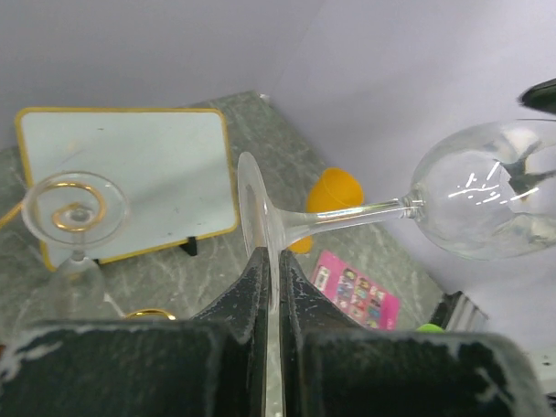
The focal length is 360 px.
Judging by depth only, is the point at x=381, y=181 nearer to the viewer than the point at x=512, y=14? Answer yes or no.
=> No.
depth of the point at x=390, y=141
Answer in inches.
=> Approx. 32.7 in.
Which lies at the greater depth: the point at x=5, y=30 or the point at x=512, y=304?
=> The point at x=512, y=304.
